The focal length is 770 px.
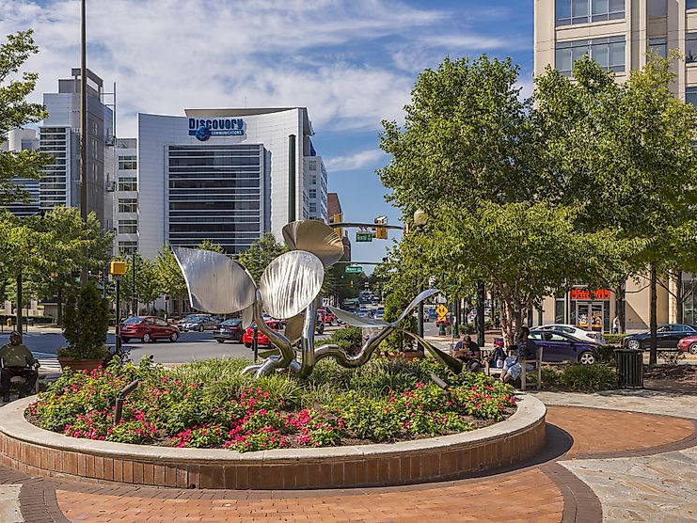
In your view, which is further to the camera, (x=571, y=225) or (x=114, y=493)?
(x=571, y=225)

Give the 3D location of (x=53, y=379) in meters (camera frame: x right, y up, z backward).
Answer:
(-7.22, -2.89, -18.59)

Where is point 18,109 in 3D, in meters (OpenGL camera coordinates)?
(-7.99, 3.68, -18.36)

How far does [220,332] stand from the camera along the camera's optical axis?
3975 cm

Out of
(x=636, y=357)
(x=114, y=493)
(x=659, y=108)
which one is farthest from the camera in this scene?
(x=659, y=108)

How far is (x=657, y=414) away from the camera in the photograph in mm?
13677

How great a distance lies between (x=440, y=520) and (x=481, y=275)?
35.2 ft

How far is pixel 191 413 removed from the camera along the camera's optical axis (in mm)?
8652

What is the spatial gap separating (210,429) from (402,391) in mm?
3179

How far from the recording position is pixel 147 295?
65.9m

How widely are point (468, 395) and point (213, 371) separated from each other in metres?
3.72

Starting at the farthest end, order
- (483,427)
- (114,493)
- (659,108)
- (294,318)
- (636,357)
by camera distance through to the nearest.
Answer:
(659,108) > (636,357) > (294,318) > (483,427) > (114,493)

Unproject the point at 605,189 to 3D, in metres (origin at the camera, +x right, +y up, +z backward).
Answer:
(6.59, 1.85, -19.86)

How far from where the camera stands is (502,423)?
9.74 metres

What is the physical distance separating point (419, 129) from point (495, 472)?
14.5 metres

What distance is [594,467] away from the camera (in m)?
9.11

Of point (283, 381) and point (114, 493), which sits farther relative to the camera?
point (283, 381)

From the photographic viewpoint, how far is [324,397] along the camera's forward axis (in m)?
10.2

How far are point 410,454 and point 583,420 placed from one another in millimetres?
5565

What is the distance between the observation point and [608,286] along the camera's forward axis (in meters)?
18.9

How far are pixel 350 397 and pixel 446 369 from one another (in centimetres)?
288

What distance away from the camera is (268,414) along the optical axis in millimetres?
8714

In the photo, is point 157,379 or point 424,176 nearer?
point 157,379
